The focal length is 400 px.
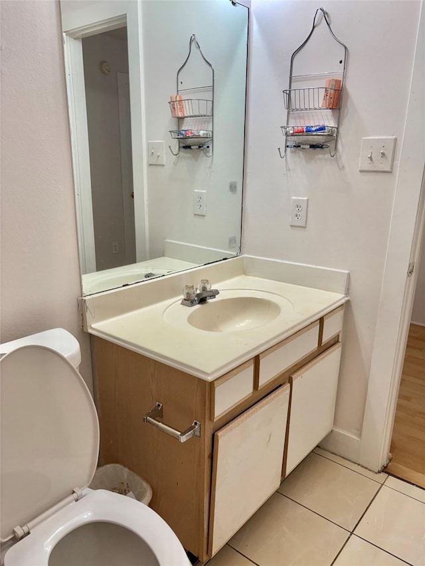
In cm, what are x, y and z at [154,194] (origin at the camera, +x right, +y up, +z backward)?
(-23, 36, -161)

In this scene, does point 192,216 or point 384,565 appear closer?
point 384,565

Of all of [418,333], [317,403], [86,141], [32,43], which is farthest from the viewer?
[418,333]

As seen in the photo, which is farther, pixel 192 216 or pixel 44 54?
pixel 192 216

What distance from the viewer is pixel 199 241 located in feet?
6.03

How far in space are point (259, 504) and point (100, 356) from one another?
76cm

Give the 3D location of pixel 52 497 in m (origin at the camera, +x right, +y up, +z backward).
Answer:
(-0.41, -0.55, -1.02)

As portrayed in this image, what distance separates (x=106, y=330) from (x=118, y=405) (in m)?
0.27

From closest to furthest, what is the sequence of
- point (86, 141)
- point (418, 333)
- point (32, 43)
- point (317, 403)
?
point (32, 43) → point (86, 141) → point (317, 403) → point (418, 333)

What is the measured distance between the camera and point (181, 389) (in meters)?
1.14

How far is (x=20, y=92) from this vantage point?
3.38 ft

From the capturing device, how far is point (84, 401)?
1060mm

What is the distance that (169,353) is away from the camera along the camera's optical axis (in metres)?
1.15

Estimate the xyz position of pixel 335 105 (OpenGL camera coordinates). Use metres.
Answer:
(0.47, 0.68, -1.54)

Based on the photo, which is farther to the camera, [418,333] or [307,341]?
[418,333]

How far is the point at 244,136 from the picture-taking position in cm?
185

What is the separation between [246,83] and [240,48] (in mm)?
147

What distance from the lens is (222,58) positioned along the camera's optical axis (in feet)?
5.72

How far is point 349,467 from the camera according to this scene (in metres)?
1.82

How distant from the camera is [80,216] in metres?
1.27

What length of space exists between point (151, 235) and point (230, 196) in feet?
1.63

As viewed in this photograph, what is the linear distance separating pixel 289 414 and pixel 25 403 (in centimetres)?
91

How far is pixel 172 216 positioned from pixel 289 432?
0.99 metres
